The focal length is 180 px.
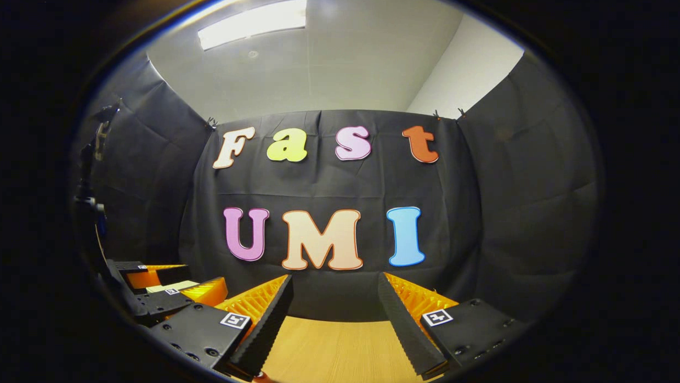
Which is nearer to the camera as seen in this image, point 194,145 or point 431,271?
point 431,271

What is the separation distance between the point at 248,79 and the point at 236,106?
746 mm

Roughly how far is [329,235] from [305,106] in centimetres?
258.0

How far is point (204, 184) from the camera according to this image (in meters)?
0.847

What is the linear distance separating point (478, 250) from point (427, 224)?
36.8cm

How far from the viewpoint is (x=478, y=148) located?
0.781m

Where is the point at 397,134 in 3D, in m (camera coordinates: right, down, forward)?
(0.346, -0.389, 0.963)

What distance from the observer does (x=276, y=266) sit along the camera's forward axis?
68.4cm

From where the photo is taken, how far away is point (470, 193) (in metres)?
0.752

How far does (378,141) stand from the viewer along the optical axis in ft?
3.081

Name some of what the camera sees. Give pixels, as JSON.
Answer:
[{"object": "desktop", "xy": [335, 351]}, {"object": "pale bin", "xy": [174, 286]}, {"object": "long ceiling light", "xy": [254, 23]}]

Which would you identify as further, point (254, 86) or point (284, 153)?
point (254, 86)

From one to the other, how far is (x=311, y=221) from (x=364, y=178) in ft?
1.128

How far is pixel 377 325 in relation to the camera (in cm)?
54.8

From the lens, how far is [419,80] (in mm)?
1848

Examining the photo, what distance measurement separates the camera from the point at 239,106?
2273 millimetres

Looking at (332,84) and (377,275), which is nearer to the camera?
(377,275)

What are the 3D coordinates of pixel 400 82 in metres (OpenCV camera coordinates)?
(0.891, -1.828, 1.974)
